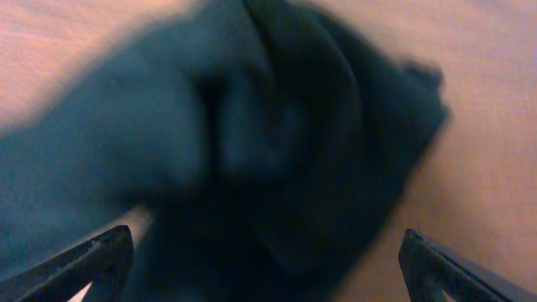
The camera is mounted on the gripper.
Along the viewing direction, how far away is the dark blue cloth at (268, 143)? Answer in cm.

about 14.5 cm

